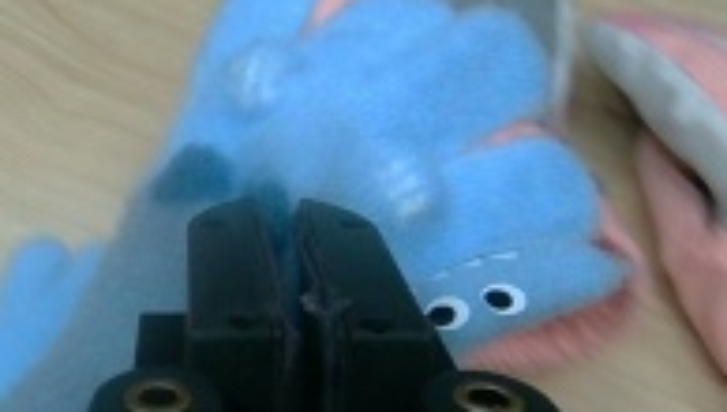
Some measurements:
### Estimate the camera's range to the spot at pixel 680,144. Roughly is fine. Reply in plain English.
The spot at pixel 680,144 appears at a camera distance of 26 centimetres.

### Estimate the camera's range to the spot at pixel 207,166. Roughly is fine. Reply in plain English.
The spot at pixel 207,166 appears at a camera distance of 12 centimetres.

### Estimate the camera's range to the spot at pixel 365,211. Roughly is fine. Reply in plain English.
The spot at pixel 365,211 appears at a camera distance of 12 centimetres.

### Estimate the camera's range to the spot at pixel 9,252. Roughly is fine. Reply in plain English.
The spot at pixel 9,252 appears at a camera distance of 25 centimetres.

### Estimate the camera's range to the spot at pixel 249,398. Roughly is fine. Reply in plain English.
The spot at pixel 249,398 appears at a camera distance of 7 centimetres.

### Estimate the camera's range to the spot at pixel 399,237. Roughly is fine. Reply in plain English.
The spot at pixel 399,237 appears at a camera distance of 12 centimetres.

